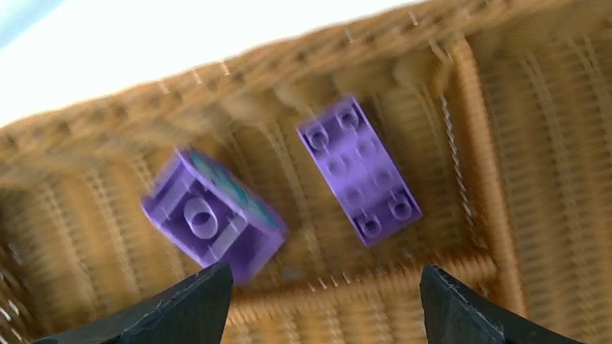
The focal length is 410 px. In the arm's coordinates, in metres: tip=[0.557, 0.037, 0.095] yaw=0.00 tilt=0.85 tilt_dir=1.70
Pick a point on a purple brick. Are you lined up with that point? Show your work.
Purple brick: at (355, 163)
Where the gripper would land if lowered straight down: (348, 254)
Gap right in the image: about 0.006 m
Gap up in the image: about 0.045 m
Image right, in the arm's axes = (cos(yaw), sin(yaw)) = (cos(0.00), sin(0.00)) = (1.000, 0.000)
Image up, in the arm's axes = (-sin(yaw), cos(yaw)) = (0.000, 1.000)
Move = gap right * image right + gap up * image up = 0.006 * (1.000, 0.000) + 0.045 * (0.000, 1.000) = (0.006, 0.045) m
Target = tip + move = (0.557, 0.037) + (0.006, 0.045) = (0.563, 0.082) m
Length of the move = sqrt(0.006^2 + 0.045^2) = 0.045 m
Lined up (within 0.02 m)? 0.045 >= 0.02, so no
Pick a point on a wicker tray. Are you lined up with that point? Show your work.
Wicker tray: at (511, 92)
Where the gripper would land if lowered straight down: (348, 254)
Gap right in the image: about 0.080 m
Gap up in the image: about 0.082 m
Image right, in the arm's axes = (cos(yaw), sin(yaw)) = (cos(0.00), sin(0.00)) = (1.000, 0.000)
Image up, in the arm's axes = (-sin(yaw), cos(yaw)) = (0.000, 1.000)
Move = gap right * image right + gap up * image up = 0.080 * (1.000, 0.000) + 0.082 * (0.000, 1.000) = (0.080, 0.082) m
Target = tip + move = (0.557, 0.037) + (0.080, 0.082) = (0.637, 0.119) m
Length of the move = sqrt(0.080^2 + 0.082^2) = 0.115 m
Lined up (within 0.02 m)? 0.115 >= 0.02, so no
